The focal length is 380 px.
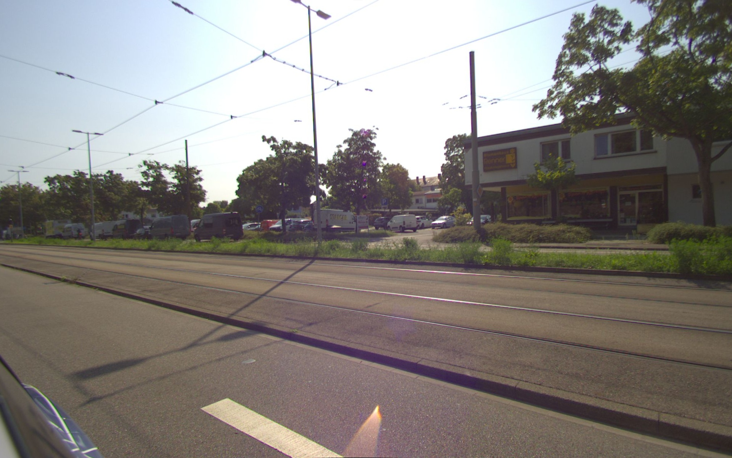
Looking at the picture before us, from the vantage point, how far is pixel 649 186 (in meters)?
23.8

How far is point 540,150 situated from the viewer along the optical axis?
25628mm

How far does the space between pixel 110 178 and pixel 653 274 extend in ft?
221

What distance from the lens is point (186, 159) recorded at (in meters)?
43.3

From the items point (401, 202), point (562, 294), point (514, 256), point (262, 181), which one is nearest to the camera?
point (562, 294)

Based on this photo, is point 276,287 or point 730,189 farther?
point 730,189

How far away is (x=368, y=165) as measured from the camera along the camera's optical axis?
111 ft

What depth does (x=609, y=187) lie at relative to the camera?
81.3ft

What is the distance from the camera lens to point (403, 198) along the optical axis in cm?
5422

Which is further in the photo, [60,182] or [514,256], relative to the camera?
[60,182]

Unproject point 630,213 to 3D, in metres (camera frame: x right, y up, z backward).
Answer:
(20.63, 1.08, -29.06)

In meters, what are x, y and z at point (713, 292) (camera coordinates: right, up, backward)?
(6.01, -1.07, -6.48)

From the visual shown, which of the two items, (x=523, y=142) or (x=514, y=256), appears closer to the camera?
(x=514, y=256)

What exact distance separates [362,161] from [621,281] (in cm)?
2884

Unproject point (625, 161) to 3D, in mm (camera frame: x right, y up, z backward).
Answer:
(15779, 3851, -22656)

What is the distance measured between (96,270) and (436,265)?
12951 millimetres

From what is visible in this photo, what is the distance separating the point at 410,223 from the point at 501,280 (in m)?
31.0

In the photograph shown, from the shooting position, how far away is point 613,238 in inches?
714

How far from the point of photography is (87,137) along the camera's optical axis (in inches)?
1371

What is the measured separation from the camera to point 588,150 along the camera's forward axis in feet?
77.9

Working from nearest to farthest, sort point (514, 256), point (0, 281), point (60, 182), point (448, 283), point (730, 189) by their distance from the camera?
1. point (448, 283)
2. point (514, 256)
3. point (0, 281)
4. point (730, 189)
5. point (60, 182)

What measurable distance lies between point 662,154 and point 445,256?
18.3m

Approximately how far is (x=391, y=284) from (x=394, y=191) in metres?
45.1
